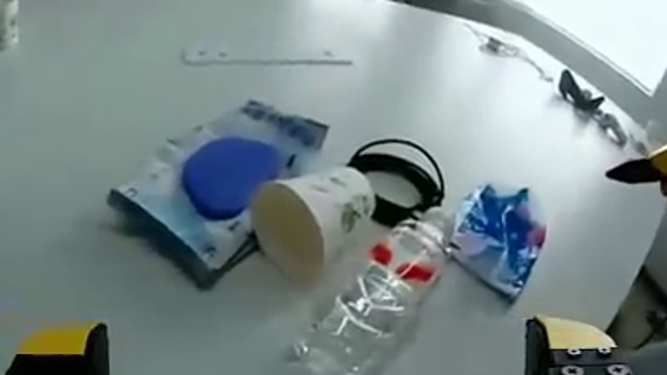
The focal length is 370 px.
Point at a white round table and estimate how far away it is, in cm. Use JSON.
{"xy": [63, 89], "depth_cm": 39.3}
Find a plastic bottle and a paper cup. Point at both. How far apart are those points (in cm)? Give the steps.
Plastic bottle: at (376, 299), depth: about 20.8 cm
Paper cup: at (313, 217), depth: about 23.7 cm
Gap across the image: about 5.9 cm
Depth gap = 23.7 - 20.8 = 2.9 cm
Straight-line distance = sqrt(gap across the image^2 + depth gap^2) = sqrt(5.9^2 + 2.9^2) = 6.6 cm
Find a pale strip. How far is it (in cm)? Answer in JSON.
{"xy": [264, 58], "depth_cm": 56.9}
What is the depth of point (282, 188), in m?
0.25
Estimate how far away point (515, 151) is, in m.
0.53
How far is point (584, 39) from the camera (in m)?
1.76
